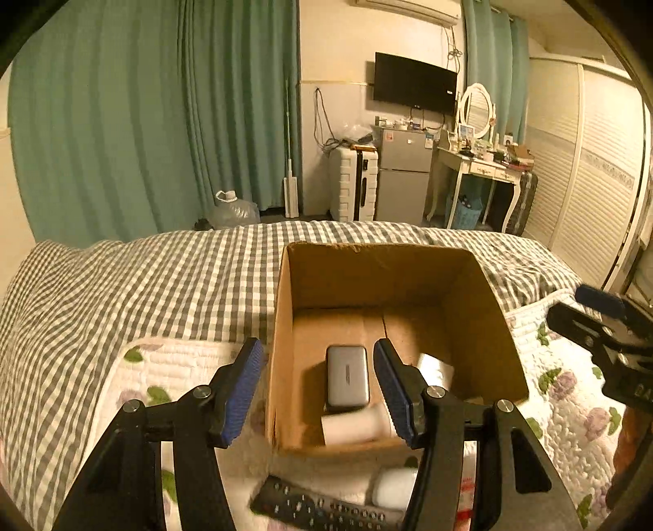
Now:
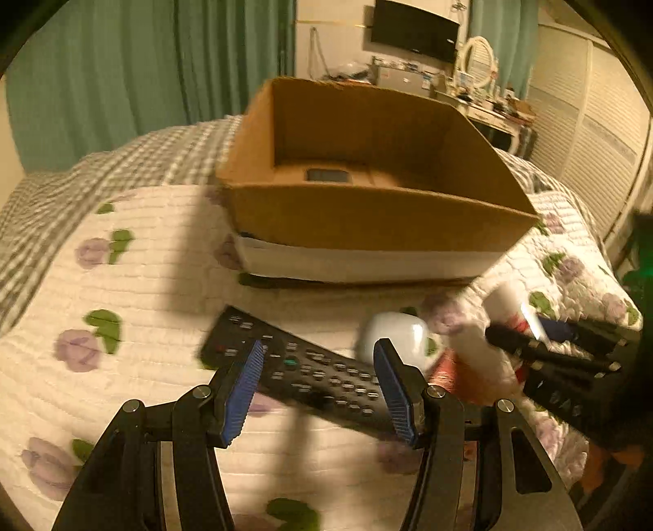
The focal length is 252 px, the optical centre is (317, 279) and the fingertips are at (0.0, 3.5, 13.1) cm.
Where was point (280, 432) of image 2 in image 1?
out of view
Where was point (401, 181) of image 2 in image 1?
[413, 328]
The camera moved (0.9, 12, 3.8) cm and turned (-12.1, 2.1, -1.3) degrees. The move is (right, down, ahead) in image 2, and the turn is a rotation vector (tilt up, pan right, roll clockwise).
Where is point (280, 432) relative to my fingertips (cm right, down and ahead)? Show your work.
Match in image 1: out of view, so can't triangulate
Estimated depth ≈ 13.9 cm
Right of the camera ≈ -2.4 cm
Down from the camera ≈ 9.8 cm
Offset = (right, down, depth) - fingertips = (-2.4, 9.8, 13.9) - (0.0, 3.5, 13.1) = (-2.4, 6.3, 0.8) cm
If I closed now, would that point be between the fingertips? no
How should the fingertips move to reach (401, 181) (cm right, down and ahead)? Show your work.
Match in image 1: (413, 328)
Lens distortion: too large to triangulate
Estimated depth ≈ 28.2 cm
Right of the camera ≈ 10.5 cm
Down from the camera ≈ -12.1 cm
Offset = (right, down, depth) - fingertips = (10.5, -12.1, 28.2) - (0.0, 3.5, 13.1) = (10.5, -15.6, 15.1) cm
If I closed now, would that point be between the fingertips? no
